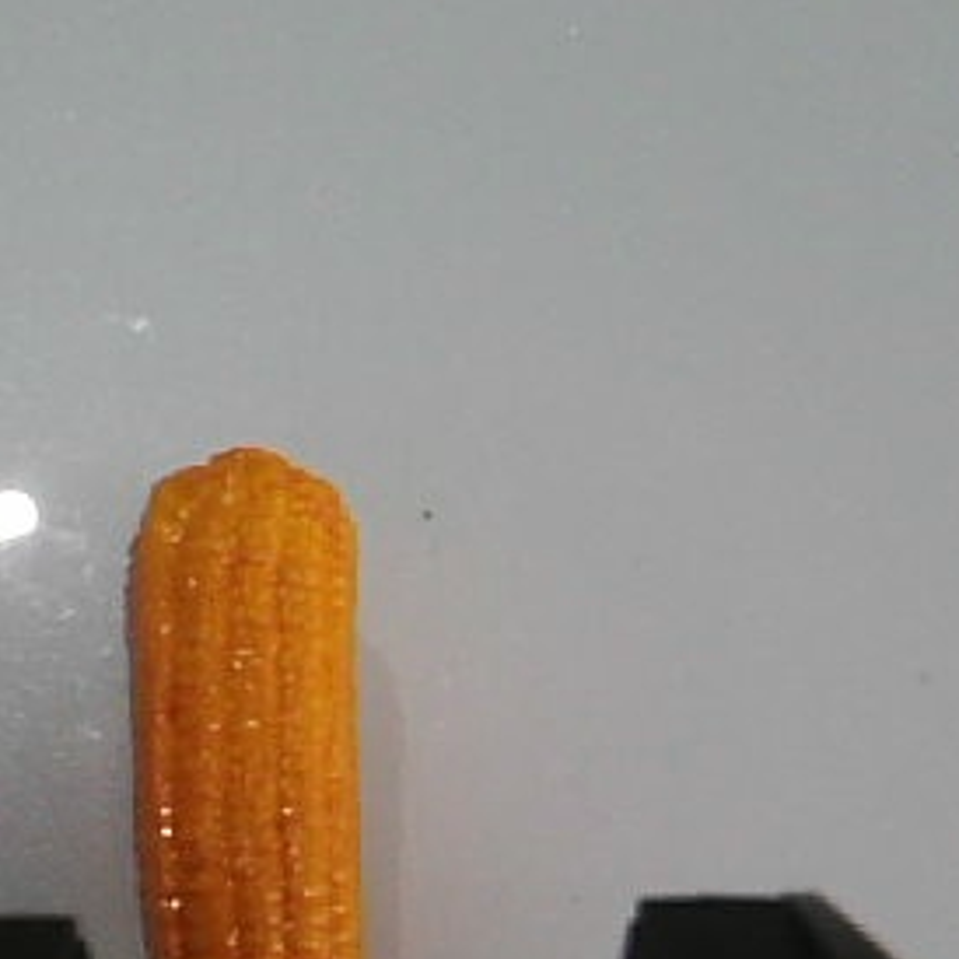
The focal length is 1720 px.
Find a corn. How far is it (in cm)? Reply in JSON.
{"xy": [243, 561], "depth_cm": 32.6}
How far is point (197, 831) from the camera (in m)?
0.301
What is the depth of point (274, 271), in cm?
41.3
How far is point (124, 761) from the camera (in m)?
0.352
